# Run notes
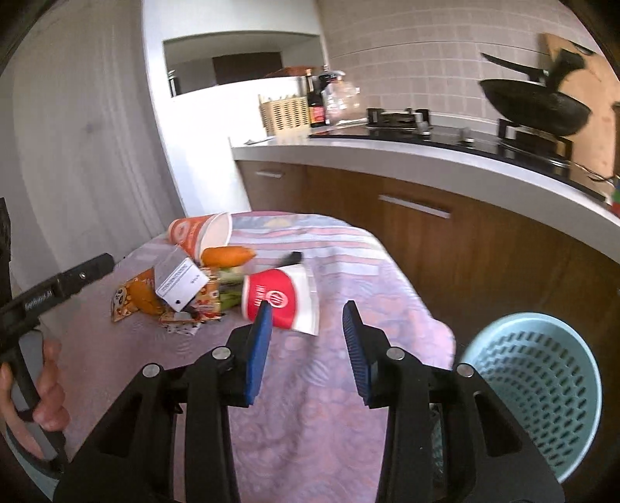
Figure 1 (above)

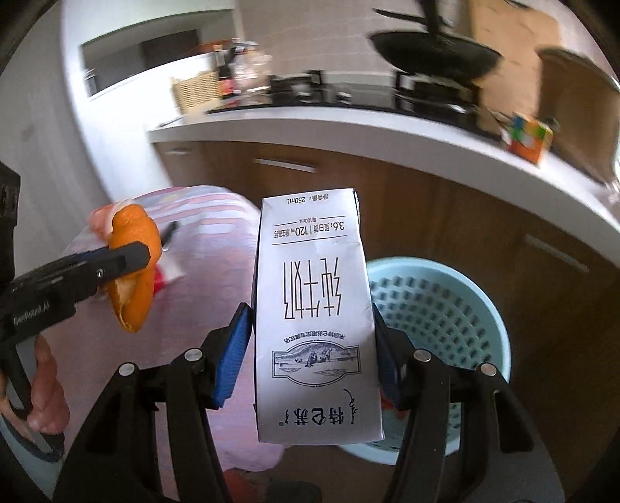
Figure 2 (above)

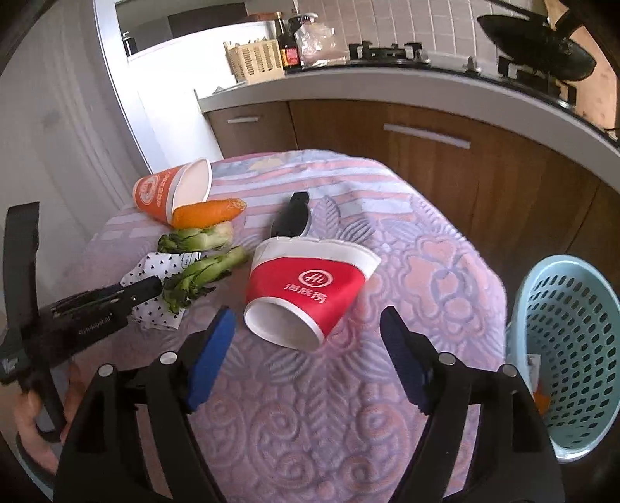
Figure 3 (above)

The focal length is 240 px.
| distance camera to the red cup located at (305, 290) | 13.3 cm. |
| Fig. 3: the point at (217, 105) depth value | 57.0 cm. |
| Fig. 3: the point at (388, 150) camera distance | 37.3 cm. |
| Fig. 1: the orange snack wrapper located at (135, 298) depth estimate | 28.1 cm. |
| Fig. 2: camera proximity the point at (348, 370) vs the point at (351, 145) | The point at (348, 370). |
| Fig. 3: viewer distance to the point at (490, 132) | 22.8 cm. |
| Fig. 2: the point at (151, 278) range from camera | 13.8 cm. |
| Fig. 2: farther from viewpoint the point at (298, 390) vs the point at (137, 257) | The point at (137, 257). |
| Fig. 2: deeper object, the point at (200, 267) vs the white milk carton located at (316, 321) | The point at (200, 267). |
